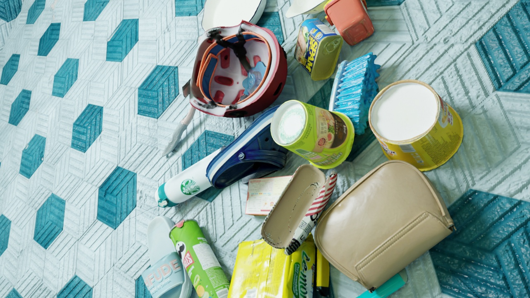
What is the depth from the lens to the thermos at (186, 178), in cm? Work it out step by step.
Opposite edges: (158, 187), (225, 147)
Actual span across the line of sight ≈ 18.2 cm
Span in pixels = sqrt((225 - 158)^2 + (187 - 147)^2) = 78 px
Focal length ≈ 380 px
Distance from the camera = focal length * actual span / span in pixels = 380 * 18.2 / 78 = 88.7 cm
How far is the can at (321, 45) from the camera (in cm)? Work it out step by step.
Opposite edges: (317, 18), (317, 80)
Actual span across the line of sight ≈ 13.0 cm
Span in pixels = 80 - 18 = 62 px
Distance from the camera = focal length * actual span / span in pixels = 380 * 13.0 / 62 = 79.7 cm
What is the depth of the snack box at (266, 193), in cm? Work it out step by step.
Opposite edges: (248, 182), (289, 181)
Actual span across the line of sight ≈ 8.1 cm
Span in pixels = sqrt((289 - 248)^2 + (182 - 181)^2) = 41 px
Distance from the camera = focal length * actual span / span in pixels = 380 * 8.1 / 41 = 75.1 cm
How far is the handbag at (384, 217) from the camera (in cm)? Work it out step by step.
Opposite edges: (329, 263), (432, 185)
Actual span across the line of sight ≈ 20.8 cm
Span in pixels = sqrt((432 - 329)^2 + (263 - 185)^2) = 129 px
Distance from the camera = focal length * actual span / span in pixels = 380 * 20.8 / 129 = 61.3 cm
